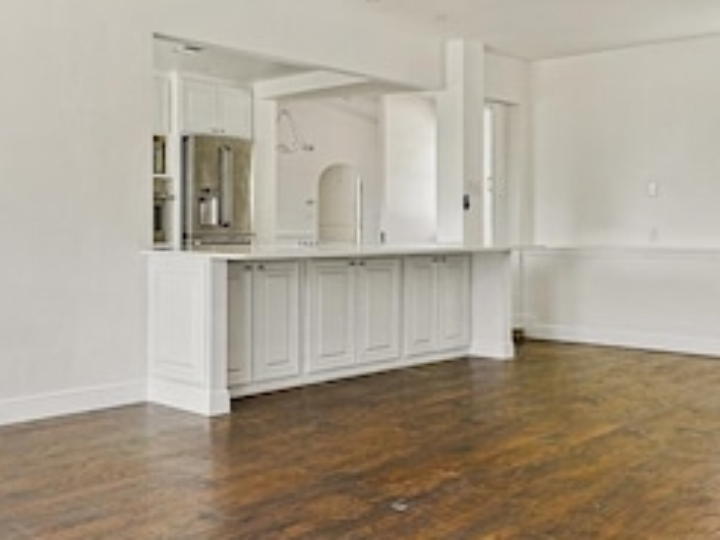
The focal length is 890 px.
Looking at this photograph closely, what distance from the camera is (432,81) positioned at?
729cm

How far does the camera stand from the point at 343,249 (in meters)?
6.06

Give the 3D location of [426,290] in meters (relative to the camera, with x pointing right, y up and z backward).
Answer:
(0.51, -0.15, -6.91)

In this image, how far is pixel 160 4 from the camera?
5.27 metres

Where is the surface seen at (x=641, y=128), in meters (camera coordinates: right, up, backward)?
(2.51, 1.28, -8.00)

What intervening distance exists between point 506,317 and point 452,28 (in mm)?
2351

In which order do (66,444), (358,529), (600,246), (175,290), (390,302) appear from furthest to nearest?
(600,246) → (390,302) → (175,290) → (66,444) → (358,529)

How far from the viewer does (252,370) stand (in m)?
5.58

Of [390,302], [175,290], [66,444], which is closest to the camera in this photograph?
[66,444]

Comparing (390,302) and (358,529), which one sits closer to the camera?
(358,529)

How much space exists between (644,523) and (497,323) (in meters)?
4.10

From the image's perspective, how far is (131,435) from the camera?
14.8 feet

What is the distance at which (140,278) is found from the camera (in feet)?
17.4

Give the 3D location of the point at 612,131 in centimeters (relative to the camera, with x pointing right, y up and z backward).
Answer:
(231, 128, -819)

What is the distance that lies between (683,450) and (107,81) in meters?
3.63

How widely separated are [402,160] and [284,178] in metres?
1.40

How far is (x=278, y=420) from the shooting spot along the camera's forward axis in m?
4.93

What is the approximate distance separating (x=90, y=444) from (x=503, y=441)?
6.61ft

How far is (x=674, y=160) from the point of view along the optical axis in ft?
25.7

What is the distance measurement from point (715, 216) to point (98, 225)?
516 centimetres

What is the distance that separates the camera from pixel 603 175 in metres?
8.28

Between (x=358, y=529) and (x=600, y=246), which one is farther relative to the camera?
(x=600, y=246)
